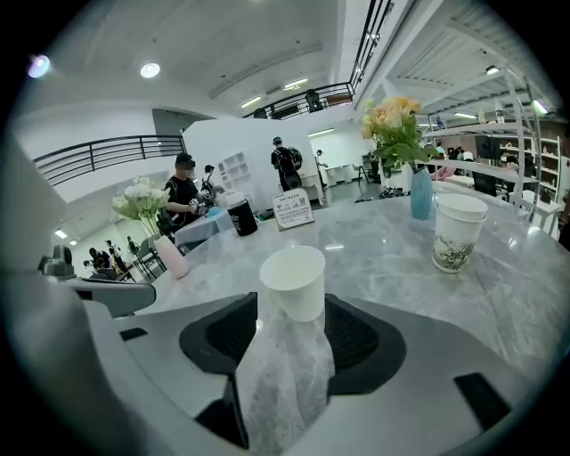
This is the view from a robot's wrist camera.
Looking through the camera, the sign card at (294, 208) is about 425 mm away.
The direct distance between the table at (373, 259) and the sign card at (294, 208) works out to 280 mm.
The additional distance from the camera to the spot at pixel (284, 218), beyond the plain paper cup at (291, 283), is 309 mm.
In camera coordinates, the table at (373, 259) has a depth of 206 mm.
Seen from the camera, the spot at pixel (212, 264) lies at a depth of 353 mm.
